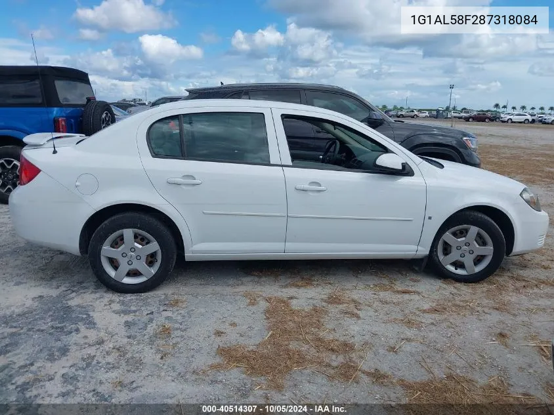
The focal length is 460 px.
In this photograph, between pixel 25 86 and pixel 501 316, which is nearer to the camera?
pixel 501 316

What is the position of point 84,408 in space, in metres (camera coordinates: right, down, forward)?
(-1.09, 1.14, 2.63)

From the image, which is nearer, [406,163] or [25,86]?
[406,163]

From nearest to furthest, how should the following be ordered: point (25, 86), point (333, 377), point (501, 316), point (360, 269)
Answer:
point (333, 377) → point (501, 316) → point (360, 269) → point (25, 86)

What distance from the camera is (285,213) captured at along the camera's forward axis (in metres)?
4.06

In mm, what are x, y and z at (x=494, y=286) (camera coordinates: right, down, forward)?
(2083, 754, 4432)

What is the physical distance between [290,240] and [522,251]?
2289 millimetres

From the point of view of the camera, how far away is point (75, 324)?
139 inches

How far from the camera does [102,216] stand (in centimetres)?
403

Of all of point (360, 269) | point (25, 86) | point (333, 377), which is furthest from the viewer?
point (25, 86)

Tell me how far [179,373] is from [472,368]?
1.93m

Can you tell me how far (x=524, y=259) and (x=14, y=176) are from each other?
279 inches

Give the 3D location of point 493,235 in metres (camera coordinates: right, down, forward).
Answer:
(2.03, 0.26, 4.33)

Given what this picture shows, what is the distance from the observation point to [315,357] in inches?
124

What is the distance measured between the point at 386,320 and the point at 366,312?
187 millimetres

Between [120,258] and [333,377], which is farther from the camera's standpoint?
[120,258]

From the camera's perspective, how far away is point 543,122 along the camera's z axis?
56.7m

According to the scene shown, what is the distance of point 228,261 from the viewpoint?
4930 millimetres

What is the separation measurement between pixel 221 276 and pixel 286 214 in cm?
97

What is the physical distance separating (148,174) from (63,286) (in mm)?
1359

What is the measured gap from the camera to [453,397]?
2784 mm

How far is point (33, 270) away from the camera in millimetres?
4584

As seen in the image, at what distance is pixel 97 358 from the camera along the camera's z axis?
309cm
